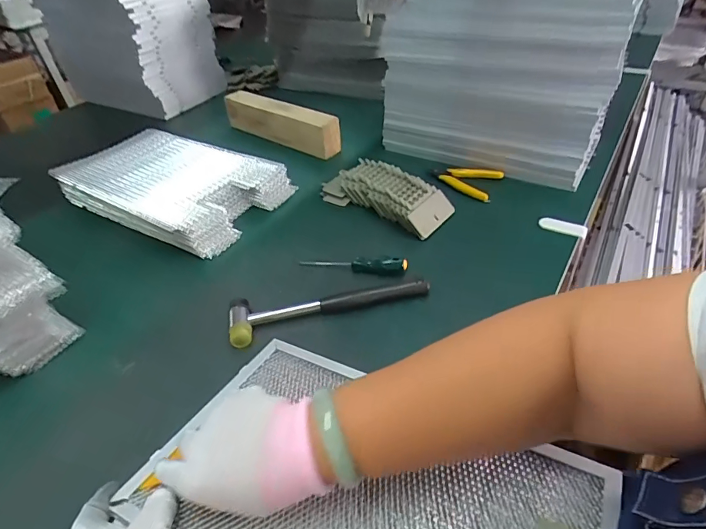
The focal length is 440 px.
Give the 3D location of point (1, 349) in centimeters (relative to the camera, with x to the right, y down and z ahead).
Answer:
(-36.2, 8.8, 45.1)

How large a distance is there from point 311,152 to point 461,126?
0.948 feet

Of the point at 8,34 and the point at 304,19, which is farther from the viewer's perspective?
the point at 8,34

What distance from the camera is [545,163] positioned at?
0.677 metres

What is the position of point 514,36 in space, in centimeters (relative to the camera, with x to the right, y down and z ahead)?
(22.4, -31.6, 60.6)

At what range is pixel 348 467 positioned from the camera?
302mm

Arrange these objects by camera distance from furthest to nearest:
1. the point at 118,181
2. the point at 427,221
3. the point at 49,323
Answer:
the point at 118,181 > the point at 427,221 > the point at 49,323

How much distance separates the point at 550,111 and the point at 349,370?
48.6 cm

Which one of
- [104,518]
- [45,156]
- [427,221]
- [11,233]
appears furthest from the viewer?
[45,156]

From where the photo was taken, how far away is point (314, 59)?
109.9 cm

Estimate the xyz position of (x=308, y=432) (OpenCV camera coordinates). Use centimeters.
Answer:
(-3.2, 11.9, 31.1)

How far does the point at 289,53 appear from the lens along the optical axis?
112.6cm

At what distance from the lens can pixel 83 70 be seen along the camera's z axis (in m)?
1.089

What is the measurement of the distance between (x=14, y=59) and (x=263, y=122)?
5.909 feet

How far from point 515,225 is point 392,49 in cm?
35.1

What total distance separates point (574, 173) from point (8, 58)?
2364 millimetres

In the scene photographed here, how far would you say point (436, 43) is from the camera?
66.7 cm

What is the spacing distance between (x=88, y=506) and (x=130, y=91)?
3.216 feet

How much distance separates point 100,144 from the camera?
3.449 ft

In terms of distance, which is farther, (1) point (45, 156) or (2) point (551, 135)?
(1) point (45, 156)

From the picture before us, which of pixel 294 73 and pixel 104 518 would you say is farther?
pixel 294 73

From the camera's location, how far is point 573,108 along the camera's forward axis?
619 millimetres

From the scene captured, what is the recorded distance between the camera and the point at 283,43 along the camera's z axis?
112.2 centimetres
